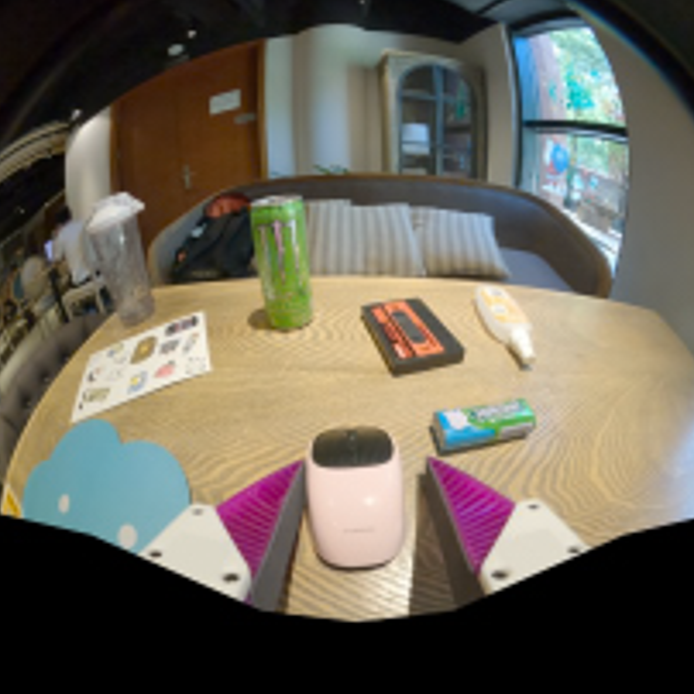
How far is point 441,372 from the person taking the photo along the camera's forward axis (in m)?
0.283

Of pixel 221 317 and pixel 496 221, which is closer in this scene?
pixel 221 317

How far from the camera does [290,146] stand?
2225 mm

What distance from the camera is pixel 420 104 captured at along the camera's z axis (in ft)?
5.671

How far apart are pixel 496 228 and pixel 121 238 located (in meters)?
1.349

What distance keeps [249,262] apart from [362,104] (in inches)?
81.54

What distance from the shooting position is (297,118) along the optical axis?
206.5 cm

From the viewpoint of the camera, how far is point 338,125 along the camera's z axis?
2.080m

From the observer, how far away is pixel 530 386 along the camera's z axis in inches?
10.16

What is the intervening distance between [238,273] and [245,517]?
3.526ft

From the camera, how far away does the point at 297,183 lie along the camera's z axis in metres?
1.283

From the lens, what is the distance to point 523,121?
137.5cm

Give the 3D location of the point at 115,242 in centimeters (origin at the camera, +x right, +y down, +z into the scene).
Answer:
(-33.8, -15.2, 31.3)

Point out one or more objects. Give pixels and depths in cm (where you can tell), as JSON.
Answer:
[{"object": "printed sheet", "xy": [146, 362], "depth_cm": 31.6}, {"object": "sofa", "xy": [386, 190], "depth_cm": 120.3}, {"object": "small teal box", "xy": [486, 420], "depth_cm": 20.4}, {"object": "round wooden table", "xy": [317, 396], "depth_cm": 26.5}, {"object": "green can", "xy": [283, 262], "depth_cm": 30.8}, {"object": "pale pink mouse", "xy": [355, 503]}]

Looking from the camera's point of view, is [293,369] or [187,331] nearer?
[293,369]

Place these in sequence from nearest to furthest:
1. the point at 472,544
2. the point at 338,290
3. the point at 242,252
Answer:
the point at 472,544, the point at 338,290, the point at 242,252

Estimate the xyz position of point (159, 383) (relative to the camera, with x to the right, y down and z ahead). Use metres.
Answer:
(-0.208, 0.039, 0.284)

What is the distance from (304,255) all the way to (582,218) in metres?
1.779
